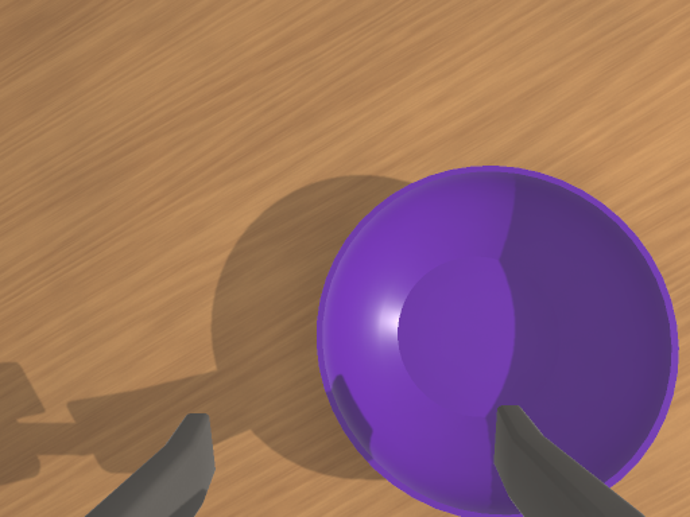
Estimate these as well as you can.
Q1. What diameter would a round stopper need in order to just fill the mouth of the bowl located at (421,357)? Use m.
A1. about 0.128 m

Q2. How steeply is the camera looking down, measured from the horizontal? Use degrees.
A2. about 79°

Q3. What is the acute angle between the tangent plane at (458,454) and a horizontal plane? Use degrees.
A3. about 41°

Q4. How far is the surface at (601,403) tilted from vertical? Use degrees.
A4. about 46°

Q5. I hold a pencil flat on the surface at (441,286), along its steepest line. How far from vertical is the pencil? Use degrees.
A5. about 90°

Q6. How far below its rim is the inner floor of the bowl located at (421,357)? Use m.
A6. about 0.035 m

